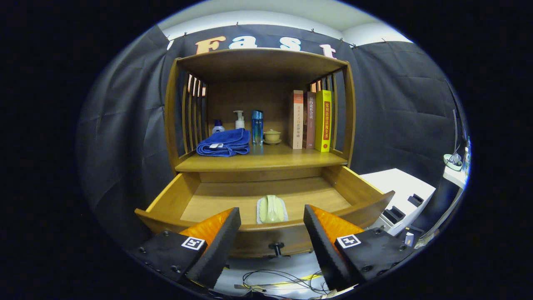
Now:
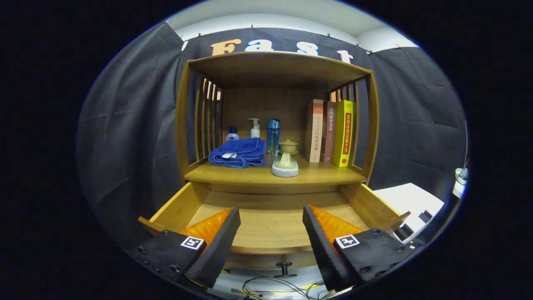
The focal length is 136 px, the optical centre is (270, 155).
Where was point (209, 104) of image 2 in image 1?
[195, 100]
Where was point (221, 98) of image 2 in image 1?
[206, 93]
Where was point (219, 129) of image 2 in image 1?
[205, 123]
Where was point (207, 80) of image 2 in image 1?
[193, 76]
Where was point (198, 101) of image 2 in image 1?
[184, 98]
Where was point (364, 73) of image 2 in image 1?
[341, 65]
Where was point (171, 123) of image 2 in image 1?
[157, 121]
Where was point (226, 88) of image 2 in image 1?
[211, 84]
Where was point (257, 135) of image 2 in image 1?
[242, 126]
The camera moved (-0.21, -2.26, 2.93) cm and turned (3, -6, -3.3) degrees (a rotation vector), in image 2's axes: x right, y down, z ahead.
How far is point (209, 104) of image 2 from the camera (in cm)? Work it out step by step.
Same point in image 1: (195, 100)
Lens distortion: too large to triangulate
Depth by eye ~ 46.6 cm
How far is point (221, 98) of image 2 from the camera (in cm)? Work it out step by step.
Same point in image 1: (206, 93)
Lens distortion: too large to triangulate
Depth by eye ~ 58.1 cm
